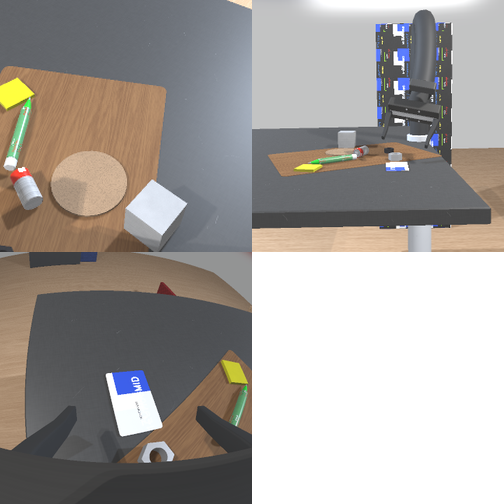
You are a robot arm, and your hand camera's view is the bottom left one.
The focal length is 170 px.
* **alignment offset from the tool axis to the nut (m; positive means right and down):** [0.027, 0.051]
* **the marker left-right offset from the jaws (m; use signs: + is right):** 0.168
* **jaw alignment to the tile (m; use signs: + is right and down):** [0.197, -0.013]
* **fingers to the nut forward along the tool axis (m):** 0.018
